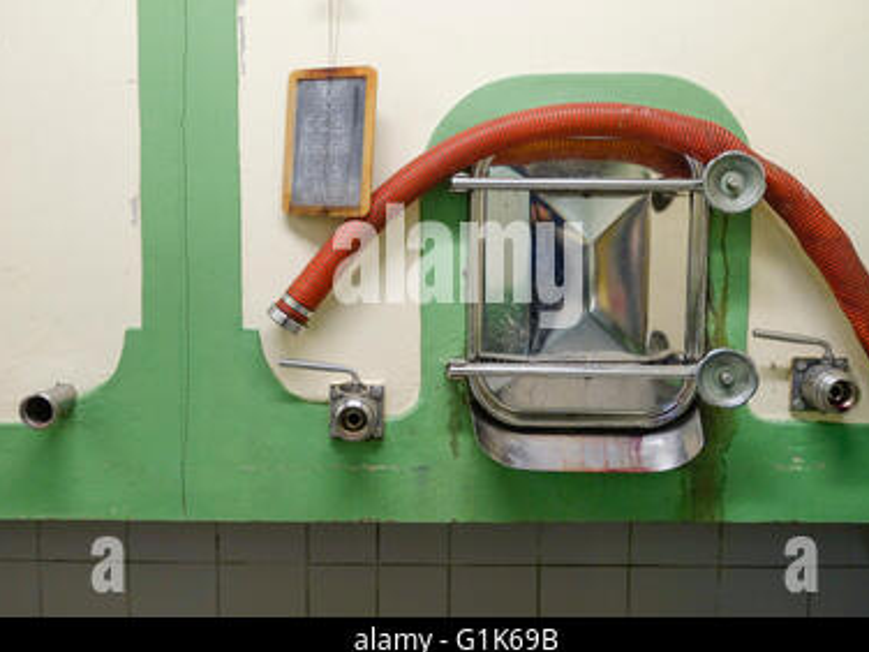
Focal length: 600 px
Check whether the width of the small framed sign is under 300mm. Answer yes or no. yes
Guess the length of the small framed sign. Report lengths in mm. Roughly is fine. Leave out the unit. 260
